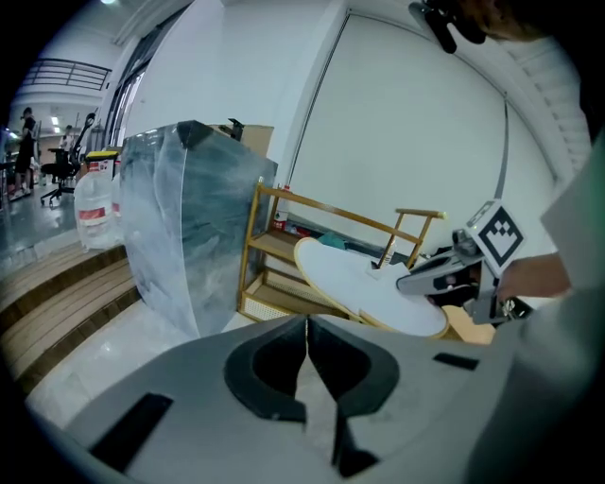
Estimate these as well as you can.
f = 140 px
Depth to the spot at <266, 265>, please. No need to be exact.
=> 92 centimetres
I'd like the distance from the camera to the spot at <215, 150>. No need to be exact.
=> 29 centimetres
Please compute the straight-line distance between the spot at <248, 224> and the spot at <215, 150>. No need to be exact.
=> 34 centimetres
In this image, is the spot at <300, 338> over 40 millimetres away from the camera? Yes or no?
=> yes
